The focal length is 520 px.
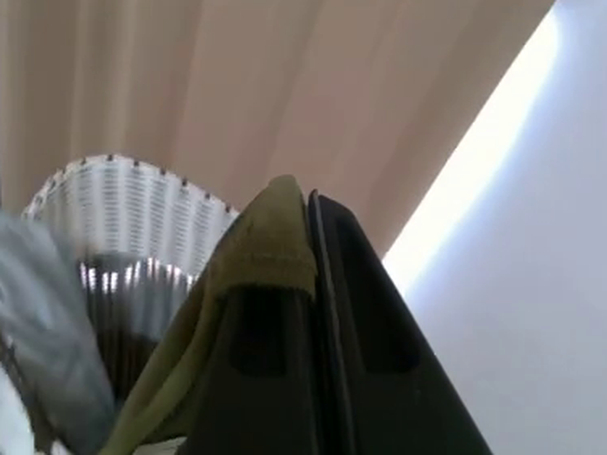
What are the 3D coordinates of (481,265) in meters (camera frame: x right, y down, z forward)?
(0.288, 0.062, 0.878)

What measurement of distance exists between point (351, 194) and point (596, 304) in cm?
46.3

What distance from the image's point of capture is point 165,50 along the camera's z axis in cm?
83.3

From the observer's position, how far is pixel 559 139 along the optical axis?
0.77m

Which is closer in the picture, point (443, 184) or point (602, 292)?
point (602, 292)

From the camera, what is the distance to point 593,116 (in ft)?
2.37

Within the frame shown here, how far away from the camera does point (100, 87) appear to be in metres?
0.84

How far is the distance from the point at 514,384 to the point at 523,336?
0.07 meters

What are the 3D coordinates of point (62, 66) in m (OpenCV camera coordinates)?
(-0.376, -0.250, 0.791)

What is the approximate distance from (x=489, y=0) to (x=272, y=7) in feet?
1.03

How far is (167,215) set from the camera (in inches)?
26.60

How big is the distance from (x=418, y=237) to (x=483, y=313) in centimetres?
20.2

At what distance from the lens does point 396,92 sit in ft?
2.90

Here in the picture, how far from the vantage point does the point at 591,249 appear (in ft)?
2.35

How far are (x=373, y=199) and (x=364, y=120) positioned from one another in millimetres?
181

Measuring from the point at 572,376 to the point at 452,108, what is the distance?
17.52 inches

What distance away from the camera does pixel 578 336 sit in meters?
0.72

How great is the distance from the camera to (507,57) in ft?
2.74

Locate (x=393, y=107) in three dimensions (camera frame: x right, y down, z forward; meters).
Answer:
(0.149, -0.203, 0.903)

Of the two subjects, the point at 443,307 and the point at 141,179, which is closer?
the point at 141,179
